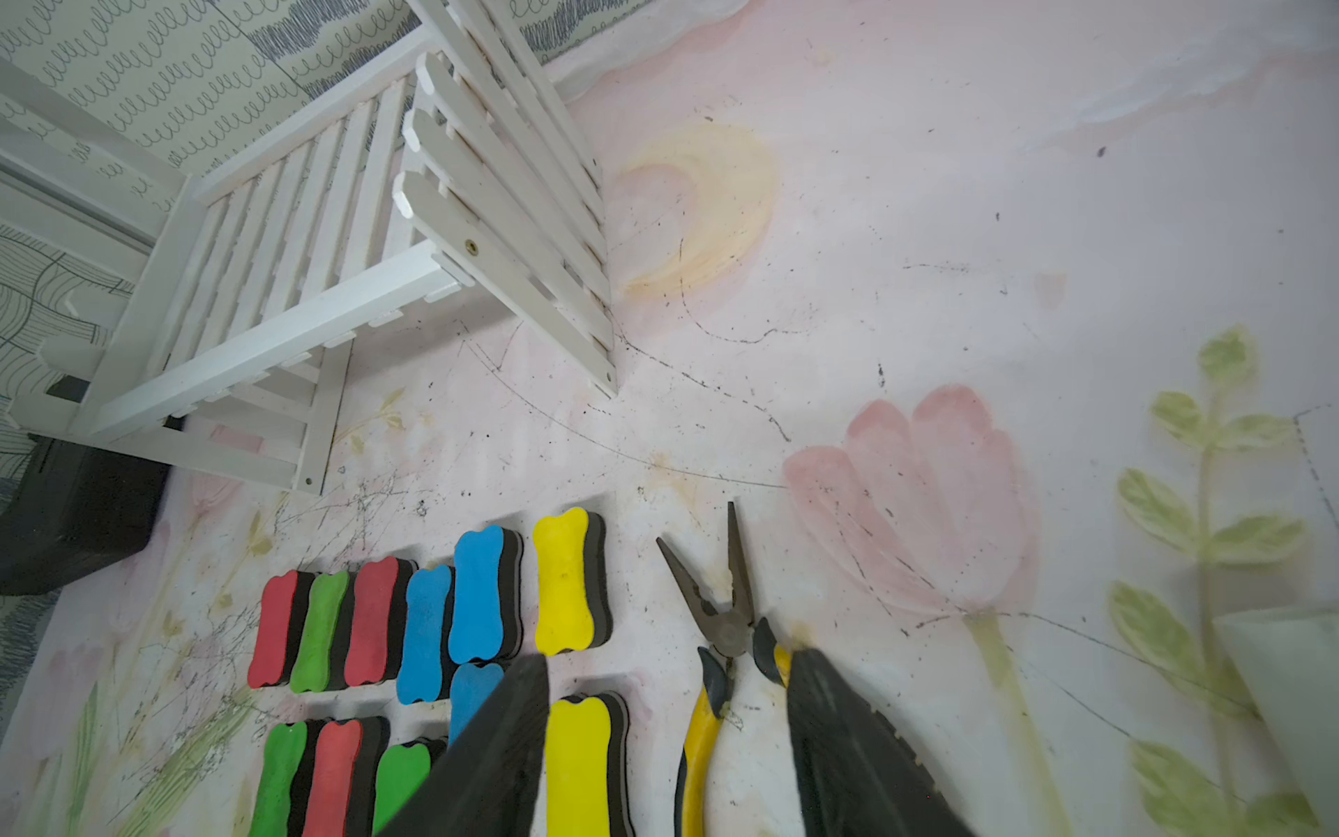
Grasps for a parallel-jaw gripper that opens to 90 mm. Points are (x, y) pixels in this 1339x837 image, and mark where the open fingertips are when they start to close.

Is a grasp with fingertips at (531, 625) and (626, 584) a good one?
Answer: Yes

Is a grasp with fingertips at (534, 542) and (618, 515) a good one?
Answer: Yes

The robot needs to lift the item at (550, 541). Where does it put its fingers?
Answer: [[551, 660], [603, 504]]

